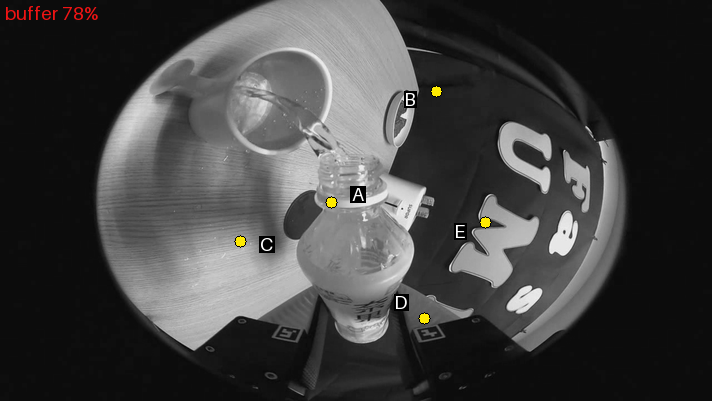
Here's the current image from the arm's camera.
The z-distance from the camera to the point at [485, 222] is 0.55 m.
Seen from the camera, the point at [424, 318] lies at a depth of 0.08 m.
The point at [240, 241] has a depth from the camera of 0.21 m.
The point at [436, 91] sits 0.62 m from the camera.
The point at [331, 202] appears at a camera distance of 0.08 m.
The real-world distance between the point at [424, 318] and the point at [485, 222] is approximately 0.63 m.
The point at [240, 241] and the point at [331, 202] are 0.21 m apart.
